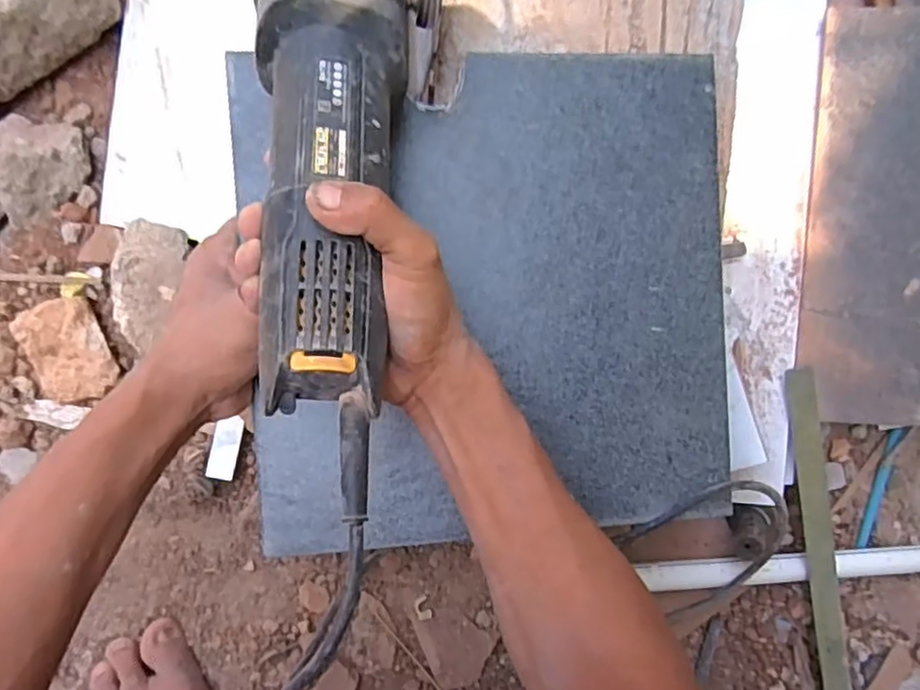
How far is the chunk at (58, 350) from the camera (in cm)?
44.6
